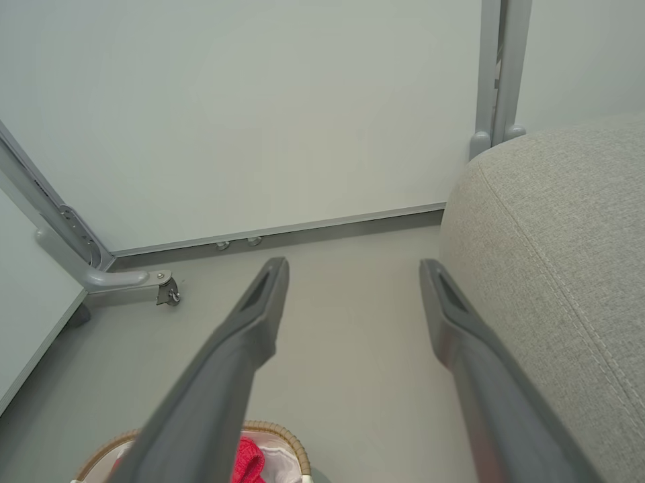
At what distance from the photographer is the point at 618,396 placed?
0.591 feet

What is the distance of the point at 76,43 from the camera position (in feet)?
1.909

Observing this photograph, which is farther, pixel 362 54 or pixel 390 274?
pixel 390 274

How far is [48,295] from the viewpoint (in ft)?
2.349

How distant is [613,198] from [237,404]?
1.080 feet

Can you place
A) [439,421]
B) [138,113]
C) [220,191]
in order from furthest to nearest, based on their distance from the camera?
[220,191] → [138,113] → [439,421]

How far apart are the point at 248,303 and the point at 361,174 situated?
2.162 ft

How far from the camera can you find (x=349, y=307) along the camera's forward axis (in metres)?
0.683

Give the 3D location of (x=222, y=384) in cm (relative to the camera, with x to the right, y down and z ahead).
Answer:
(-2.1, 3.0, 7.0)

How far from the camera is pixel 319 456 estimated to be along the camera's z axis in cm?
48.9

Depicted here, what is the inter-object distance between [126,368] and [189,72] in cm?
60.5

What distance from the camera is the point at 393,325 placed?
62.8 cm

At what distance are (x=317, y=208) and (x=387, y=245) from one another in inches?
7.56

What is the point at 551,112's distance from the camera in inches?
24.10

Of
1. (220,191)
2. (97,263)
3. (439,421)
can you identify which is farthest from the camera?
(97,263)

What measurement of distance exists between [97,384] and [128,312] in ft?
0.616

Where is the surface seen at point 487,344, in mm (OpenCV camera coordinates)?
(37, 23, 71)

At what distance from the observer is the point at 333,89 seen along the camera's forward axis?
612 millimetres

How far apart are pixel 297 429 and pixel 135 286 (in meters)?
0.519

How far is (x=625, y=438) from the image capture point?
0.169m

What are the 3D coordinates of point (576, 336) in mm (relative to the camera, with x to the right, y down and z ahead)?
(174, 65, 213)

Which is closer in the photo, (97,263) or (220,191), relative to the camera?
(220,191)

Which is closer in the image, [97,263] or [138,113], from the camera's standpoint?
[138,113]
